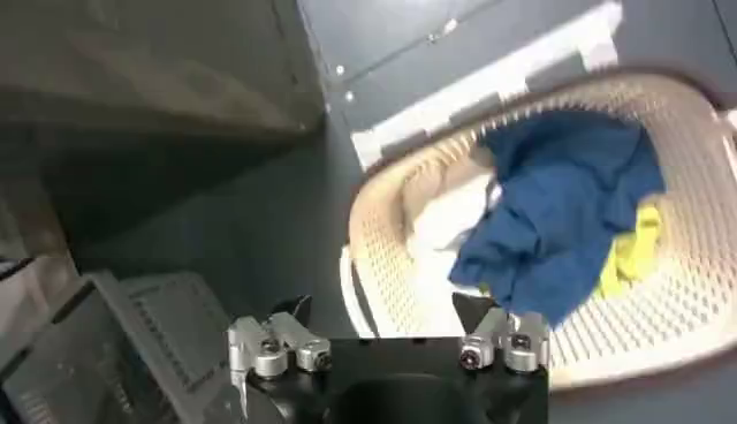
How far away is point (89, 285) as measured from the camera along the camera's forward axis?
494 millimetres

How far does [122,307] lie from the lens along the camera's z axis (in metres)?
0.497

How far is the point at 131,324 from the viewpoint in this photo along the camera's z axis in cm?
49.4

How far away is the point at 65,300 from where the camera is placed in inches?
20.13
